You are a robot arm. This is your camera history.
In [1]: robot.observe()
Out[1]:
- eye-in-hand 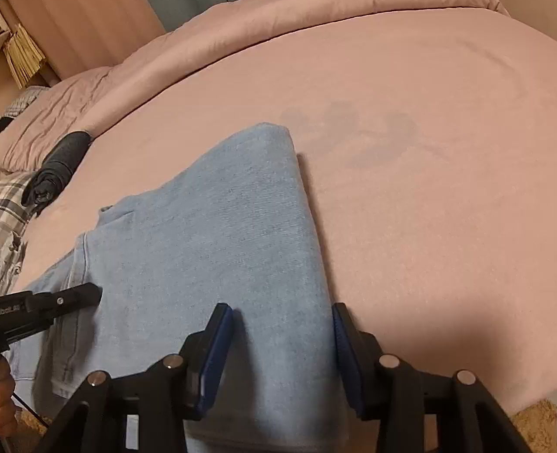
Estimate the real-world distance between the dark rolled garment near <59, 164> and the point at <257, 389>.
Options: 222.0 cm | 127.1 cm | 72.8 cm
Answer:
72.8 cm
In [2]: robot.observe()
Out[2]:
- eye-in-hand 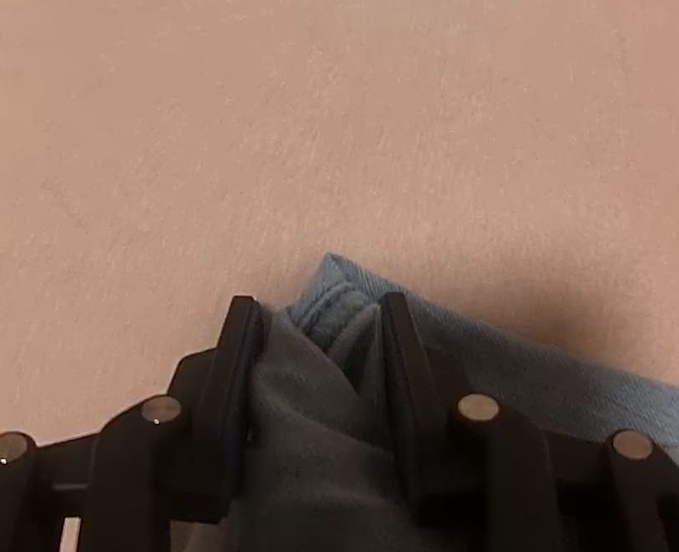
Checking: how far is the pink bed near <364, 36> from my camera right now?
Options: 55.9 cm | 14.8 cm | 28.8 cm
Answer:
14.8 cm
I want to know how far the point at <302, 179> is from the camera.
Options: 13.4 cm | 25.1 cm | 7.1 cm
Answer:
13.4 cm
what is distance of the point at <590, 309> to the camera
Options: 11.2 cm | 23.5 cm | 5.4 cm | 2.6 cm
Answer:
11.2 cm
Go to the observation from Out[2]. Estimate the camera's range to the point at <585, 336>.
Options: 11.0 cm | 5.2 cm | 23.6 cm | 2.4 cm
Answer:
11.0 cm
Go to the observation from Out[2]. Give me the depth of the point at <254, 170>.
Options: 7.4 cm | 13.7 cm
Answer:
13.7 cm
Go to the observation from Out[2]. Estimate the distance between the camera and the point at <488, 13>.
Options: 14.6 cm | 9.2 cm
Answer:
14.6 cm
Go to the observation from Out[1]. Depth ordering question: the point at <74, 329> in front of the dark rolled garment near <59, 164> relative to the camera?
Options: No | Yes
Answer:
Yes
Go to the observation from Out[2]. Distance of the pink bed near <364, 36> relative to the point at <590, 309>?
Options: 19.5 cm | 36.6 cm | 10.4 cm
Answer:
10.4 cm
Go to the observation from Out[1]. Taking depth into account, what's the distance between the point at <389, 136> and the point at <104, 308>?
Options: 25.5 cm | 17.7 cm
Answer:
25.5 cm
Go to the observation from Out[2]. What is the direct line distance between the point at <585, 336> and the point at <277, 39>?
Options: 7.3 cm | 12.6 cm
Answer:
12.6 cm
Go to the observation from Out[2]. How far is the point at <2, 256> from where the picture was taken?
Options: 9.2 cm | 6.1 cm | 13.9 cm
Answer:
13.9 cm
